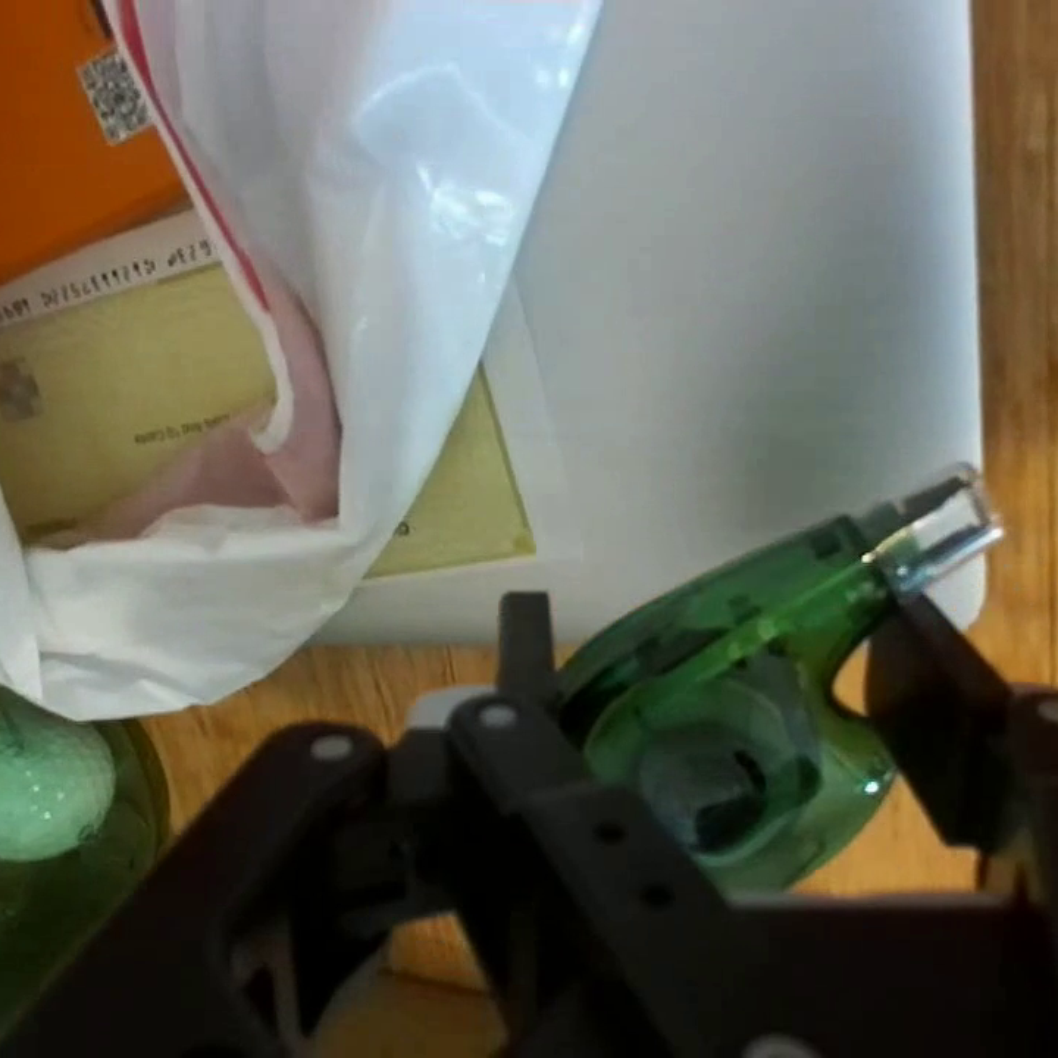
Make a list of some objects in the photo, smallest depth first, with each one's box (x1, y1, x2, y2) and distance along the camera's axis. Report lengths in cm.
1. green plastic bottle: [558, 467, 1001, 892], 15.7 cm
2. white laptop: [322, 0, 982, 642], 20.0 cm

